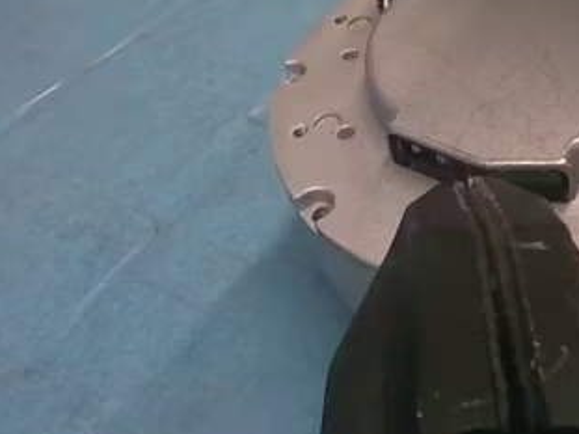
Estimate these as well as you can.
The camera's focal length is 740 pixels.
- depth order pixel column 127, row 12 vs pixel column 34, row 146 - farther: Pixel column 127, row 12.
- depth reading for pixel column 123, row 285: 0.16 metres.
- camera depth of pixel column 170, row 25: 0.23 metres.
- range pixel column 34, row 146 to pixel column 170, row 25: 0.06 metres.
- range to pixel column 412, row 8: 0.13 metres.
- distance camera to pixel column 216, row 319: 0.15 metres.
